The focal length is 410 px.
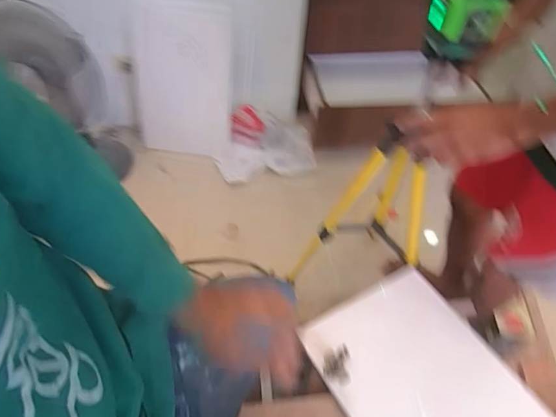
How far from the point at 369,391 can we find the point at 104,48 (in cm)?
139.1

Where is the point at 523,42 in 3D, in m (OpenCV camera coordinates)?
(0.417, -0.282, 0.700)

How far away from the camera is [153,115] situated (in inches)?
64.41

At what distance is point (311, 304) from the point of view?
1168 millimetres

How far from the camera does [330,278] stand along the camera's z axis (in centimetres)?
117.8

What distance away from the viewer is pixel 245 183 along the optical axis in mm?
1574

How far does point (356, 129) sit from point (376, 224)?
56.7 cm

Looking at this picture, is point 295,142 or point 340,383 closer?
point 340,383

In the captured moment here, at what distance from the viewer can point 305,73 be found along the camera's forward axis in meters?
1.61

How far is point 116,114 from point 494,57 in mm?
1335

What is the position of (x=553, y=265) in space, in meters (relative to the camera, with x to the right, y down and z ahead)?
(0.449, 0.094, 0.671)

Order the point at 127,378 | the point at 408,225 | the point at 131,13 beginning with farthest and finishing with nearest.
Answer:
the point at 131,13 > the point at 408,225 > the point at 127,378

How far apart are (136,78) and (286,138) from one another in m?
0.62

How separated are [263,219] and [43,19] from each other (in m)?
0.88

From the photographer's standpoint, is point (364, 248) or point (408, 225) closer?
point (408, 225)

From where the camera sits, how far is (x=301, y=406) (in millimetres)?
742

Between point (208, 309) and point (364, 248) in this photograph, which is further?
point (364, 248)

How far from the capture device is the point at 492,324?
97.4cm

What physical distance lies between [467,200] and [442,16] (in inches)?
19.30

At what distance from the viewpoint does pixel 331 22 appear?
5.163 feet

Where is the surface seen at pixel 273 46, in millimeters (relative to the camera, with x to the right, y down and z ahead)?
(-16, -570, 1437)

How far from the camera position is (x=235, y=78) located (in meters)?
1.54

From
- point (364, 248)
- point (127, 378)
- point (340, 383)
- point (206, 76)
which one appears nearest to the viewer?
point (127, 378)
